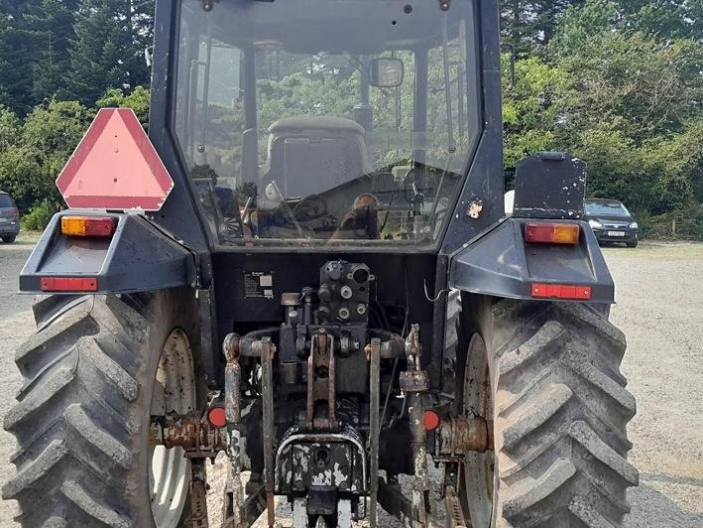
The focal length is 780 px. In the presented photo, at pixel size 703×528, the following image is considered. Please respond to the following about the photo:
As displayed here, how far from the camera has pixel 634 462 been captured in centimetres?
533

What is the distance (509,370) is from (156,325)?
4.57 ft

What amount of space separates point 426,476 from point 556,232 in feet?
3.55

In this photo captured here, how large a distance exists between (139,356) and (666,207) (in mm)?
31107

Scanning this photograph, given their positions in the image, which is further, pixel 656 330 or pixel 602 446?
pixel 656 330

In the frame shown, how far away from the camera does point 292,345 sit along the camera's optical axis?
3311 mm

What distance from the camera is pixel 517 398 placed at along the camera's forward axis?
286 centimetres

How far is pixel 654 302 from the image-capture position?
13055mm

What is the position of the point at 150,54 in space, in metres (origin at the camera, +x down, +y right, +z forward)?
(-0.96, -0.92, 3.60)

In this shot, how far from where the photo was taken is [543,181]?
313 centimetres

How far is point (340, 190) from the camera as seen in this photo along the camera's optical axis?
138 inches

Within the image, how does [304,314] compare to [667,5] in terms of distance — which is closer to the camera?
[304,314]

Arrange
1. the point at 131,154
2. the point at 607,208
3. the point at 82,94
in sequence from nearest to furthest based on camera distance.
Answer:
the point at 131,154 → the point at 607,208 → the point at 82,94

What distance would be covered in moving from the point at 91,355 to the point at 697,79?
3330 cm

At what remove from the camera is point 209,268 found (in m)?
3.40

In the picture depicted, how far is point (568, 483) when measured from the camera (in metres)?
2.74

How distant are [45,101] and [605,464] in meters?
41.6

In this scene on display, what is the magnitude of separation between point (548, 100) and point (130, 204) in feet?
101

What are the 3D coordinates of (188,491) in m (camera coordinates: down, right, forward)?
(1.01, -0.72, 3.41)

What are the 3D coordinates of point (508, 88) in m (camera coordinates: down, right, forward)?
(-1.00, 0.89, 4.53)

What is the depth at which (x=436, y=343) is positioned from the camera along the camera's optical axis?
3.53 metres

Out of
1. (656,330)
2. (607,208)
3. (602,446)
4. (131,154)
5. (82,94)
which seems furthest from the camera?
(82,94)

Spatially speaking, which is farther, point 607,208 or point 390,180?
point 607,208
